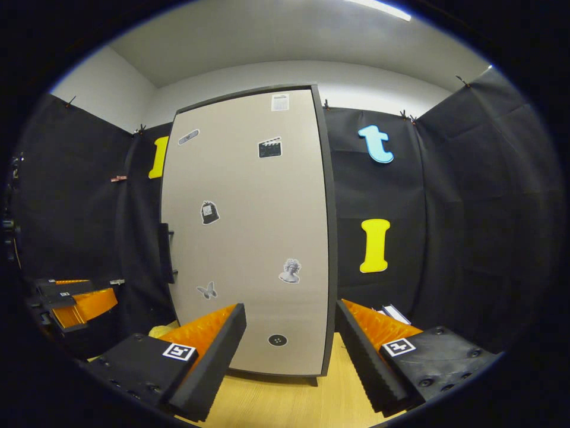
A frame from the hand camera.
Query: Which of point 386,247 and point 226,257 is at the front, depth-wise? Use a full sentence.
Result: Between point 386,247 and point 226,257, the one that comes first in depth is point 226,257.
Query: Which sits further from the lens, point 123,209 or point 329,170? Use a full sentence.
Result: Of point 329,170 and point 123,209, the more remote from the camera is point 123,209.
Query: I'm trying to figure out if point 431,282 or point 241,139 is closer to the camera. Which? Use a full sentence.
Result: Between point 431,282 and point 241,139, the lens is nearest to point 241,139.
Query: Estimate the distance from the camera to point 208,156. Use cm. Use a full sentence.
Result: The camera's distance to point 208,156 comes out to 38.2 cm.
Query: How far is it from point 329,170 over to point 208,156? Use cm. Use a full sentence.
Result: The distance from point 329,170 to point 208,156 is 26.3 cm.
Query: I need the actual distance from point 123,209 to point 241,139, not the on-screen one. Use cm. Use a full sentence.
Result: As the crow flies, point 123,209 to point 241,139 is 94.6 cm.
